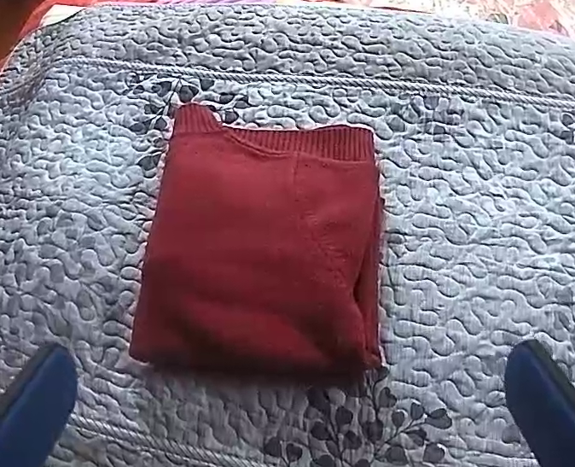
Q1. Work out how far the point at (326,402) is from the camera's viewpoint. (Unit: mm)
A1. around 503 millimetres

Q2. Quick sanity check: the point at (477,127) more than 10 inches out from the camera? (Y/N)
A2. Y

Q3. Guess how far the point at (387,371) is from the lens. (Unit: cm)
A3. around 50.9 centimetres

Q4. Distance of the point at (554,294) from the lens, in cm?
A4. around 52.8 centimetres

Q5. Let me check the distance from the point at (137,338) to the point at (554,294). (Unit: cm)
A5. around 45.0 centimetres

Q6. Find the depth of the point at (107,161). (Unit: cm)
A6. around 63.9 centimetres

